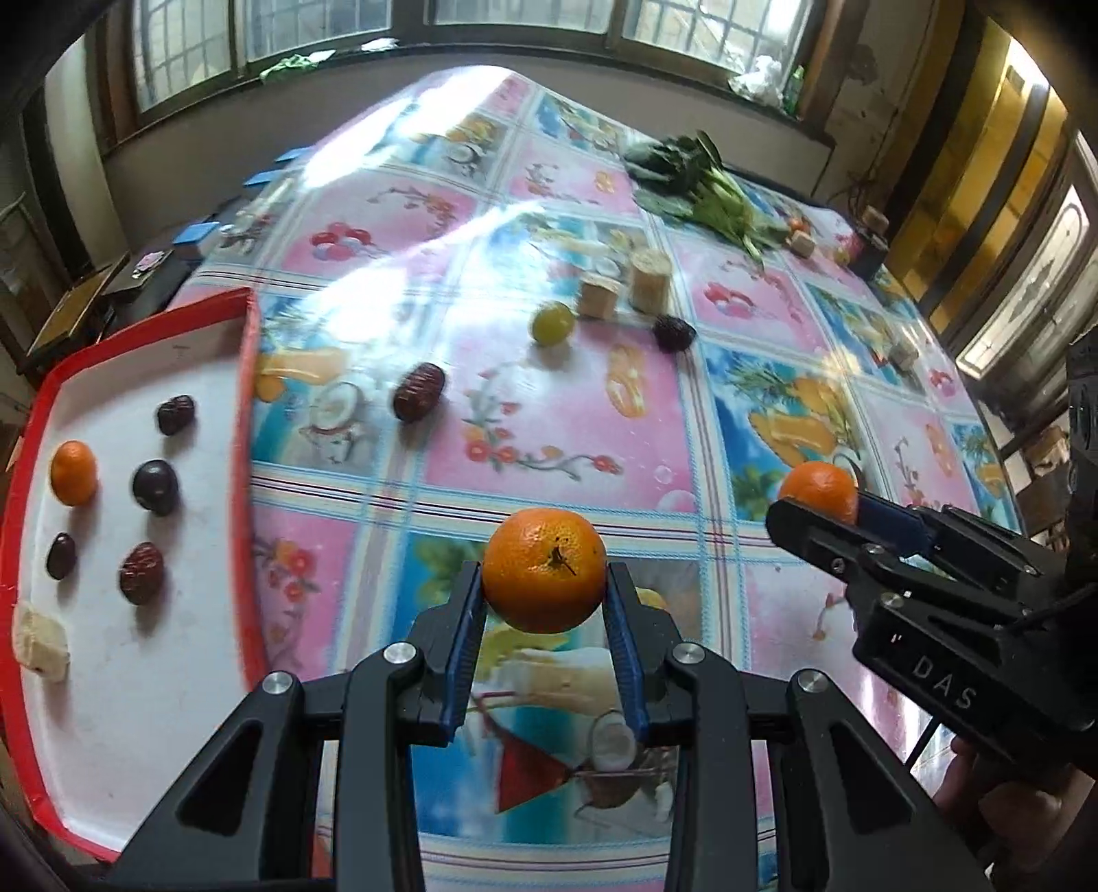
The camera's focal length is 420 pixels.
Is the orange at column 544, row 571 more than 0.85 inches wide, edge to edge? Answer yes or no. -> Yes
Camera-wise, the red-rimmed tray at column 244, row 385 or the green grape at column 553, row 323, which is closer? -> red-rimmed tray
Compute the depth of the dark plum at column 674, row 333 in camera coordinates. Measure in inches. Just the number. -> 9.1
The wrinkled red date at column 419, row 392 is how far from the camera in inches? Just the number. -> 7.3
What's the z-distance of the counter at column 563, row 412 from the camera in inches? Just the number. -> 8.2
